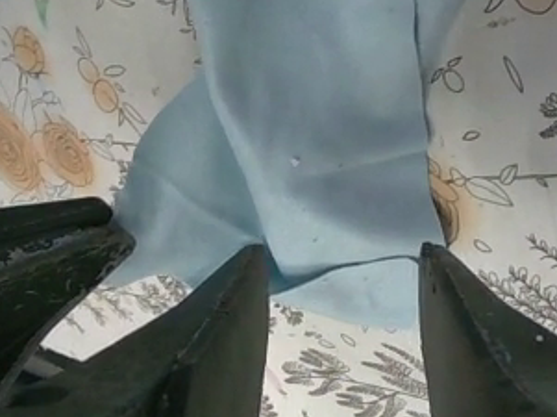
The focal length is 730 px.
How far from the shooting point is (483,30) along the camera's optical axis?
0.487 feet

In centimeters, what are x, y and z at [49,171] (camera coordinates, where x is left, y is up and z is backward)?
(8.9, 1.5, -29.2)

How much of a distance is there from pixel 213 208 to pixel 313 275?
3.6 centimetres

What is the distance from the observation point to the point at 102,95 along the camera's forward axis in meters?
0.245

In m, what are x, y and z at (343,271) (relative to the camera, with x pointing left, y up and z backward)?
(-0.017, -0.016, -0.189)

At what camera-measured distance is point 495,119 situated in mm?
157

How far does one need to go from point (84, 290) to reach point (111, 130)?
9.1cm

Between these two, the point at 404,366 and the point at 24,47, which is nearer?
the point at 404,366

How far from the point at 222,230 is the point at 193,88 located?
0.034 meters

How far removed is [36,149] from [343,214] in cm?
16.0

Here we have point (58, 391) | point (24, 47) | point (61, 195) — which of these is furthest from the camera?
point (61, 195)

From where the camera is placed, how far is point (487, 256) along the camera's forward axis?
0.581 ft

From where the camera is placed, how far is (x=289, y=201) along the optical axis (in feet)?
0.566

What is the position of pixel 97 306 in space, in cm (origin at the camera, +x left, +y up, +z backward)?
(7.7, -4.2, -32.4)

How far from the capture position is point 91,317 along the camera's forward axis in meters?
0.332

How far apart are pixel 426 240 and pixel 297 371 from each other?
0.306 ft

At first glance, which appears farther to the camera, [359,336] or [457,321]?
[359,336]

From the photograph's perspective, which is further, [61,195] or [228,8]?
[61,195]

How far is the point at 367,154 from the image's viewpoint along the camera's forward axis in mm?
169

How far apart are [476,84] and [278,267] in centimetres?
7.0

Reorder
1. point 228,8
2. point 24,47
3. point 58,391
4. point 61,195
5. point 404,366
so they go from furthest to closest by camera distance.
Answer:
point 61,195 → point 24,47 → point 404,366 → point 228,8 → point 58,391

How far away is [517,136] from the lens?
15.5 centimetres

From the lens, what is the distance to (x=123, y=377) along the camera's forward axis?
0.083 m
